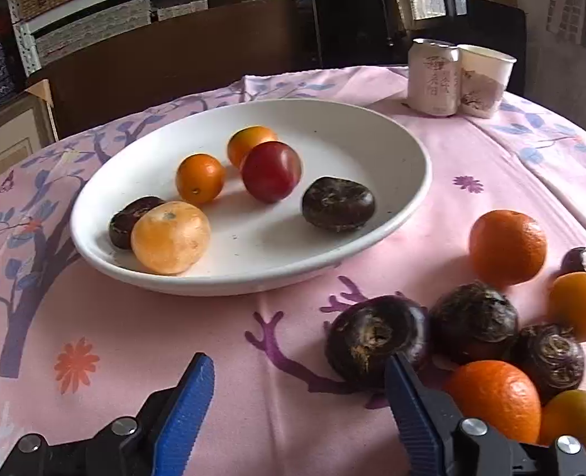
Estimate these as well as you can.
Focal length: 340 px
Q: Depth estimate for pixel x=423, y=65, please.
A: About 33.5 centimetres from the camera.
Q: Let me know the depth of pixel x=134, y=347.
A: It's roughly 15.7 centimetres from the lens.
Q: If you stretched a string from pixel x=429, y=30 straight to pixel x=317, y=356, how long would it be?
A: They're about 250.2 centimetres apart.
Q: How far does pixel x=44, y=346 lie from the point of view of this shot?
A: Somewhere near 16.0 centimetres.
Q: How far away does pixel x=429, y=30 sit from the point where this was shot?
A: I'd estimate 192.2 centimetres.
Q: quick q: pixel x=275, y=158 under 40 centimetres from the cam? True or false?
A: true
